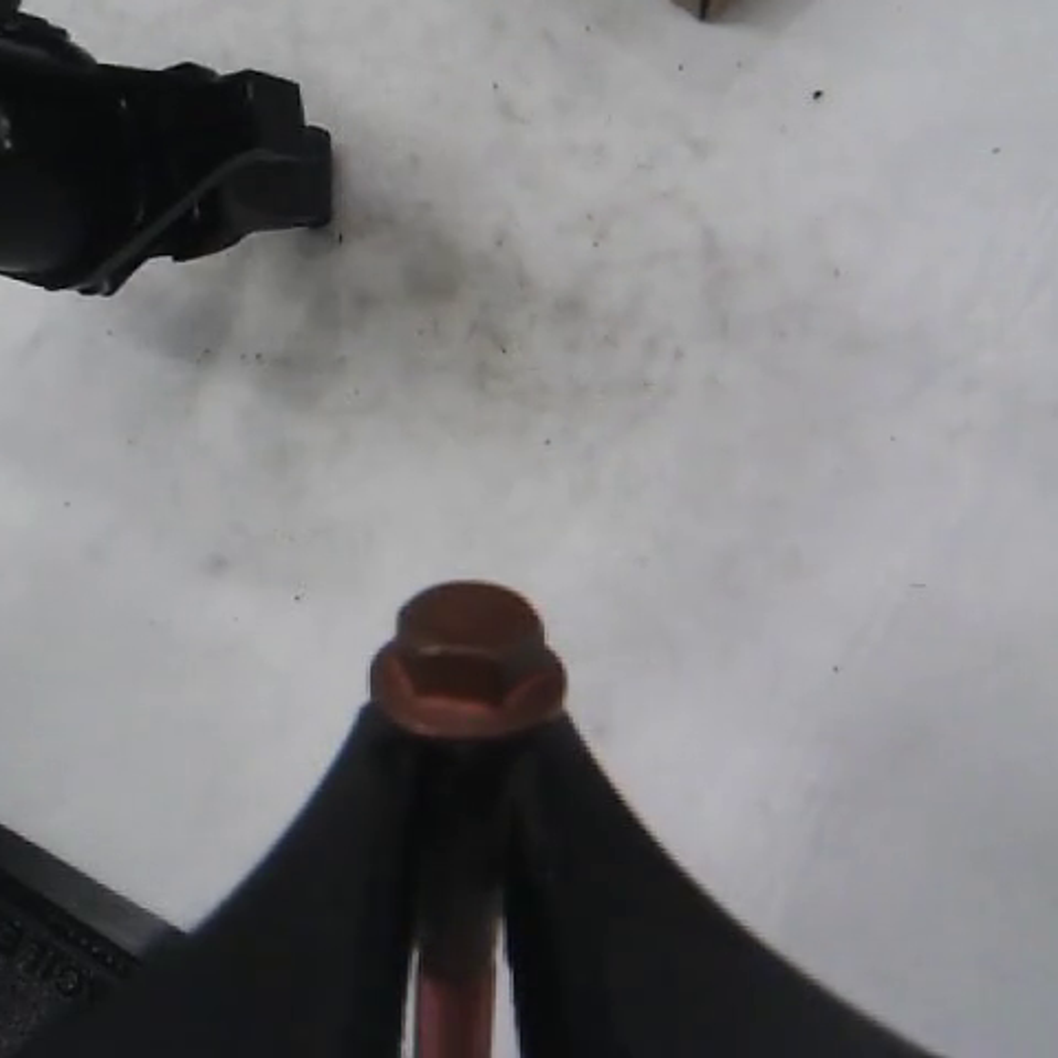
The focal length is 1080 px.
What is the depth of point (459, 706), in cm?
10.3
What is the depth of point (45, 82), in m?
0.282
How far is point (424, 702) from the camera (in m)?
0.104
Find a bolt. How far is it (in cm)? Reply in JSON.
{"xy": [470, 671], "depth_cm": 10.3}
